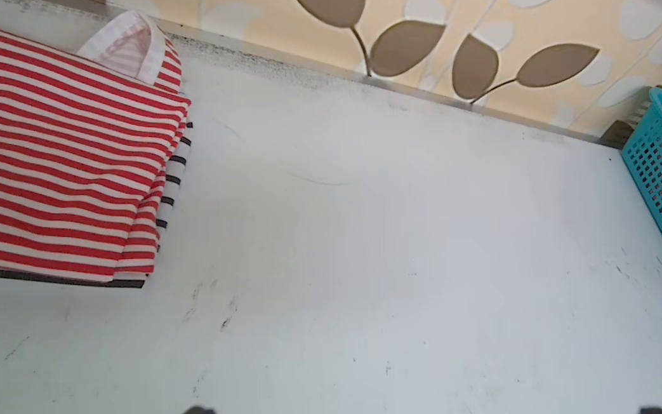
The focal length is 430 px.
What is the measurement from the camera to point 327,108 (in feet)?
1.546

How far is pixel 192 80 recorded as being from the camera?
17.19 inches

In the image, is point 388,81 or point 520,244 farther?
point 388,81

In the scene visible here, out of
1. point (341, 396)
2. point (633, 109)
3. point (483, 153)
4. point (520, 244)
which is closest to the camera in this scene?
point (341, 396)

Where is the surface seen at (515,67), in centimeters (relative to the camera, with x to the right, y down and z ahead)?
(25.4, -17.9, 53.6)

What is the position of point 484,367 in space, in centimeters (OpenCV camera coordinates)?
(13.9, 13.6, 36.5)

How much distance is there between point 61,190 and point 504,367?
362mm

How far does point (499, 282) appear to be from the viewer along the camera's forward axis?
1.368 ft

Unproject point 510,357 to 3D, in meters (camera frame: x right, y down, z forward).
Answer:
(0.170, 0.133, 0.376)

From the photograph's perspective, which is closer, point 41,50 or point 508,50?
point 41,50

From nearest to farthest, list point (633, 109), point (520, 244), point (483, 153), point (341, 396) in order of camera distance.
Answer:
point (341, 396), point (520, 244), point (483, 153), point (633, 109)

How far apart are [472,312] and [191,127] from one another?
0.299 meters

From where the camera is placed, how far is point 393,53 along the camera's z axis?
520 millimetres

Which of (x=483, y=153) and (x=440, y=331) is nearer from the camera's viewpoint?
(x=440, y=331)

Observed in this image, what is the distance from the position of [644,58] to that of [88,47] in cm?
65.2

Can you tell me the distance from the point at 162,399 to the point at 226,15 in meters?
0.354

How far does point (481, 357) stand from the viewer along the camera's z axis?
36.9 cm

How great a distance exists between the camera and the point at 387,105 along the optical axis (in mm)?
504

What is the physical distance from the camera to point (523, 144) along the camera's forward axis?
0.551m

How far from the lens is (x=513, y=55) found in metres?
0.521

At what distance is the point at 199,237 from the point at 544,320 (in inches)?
13.15

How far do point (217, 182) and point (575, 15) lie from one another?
1.487ft

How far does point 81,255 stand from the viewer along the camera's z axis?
304 mm
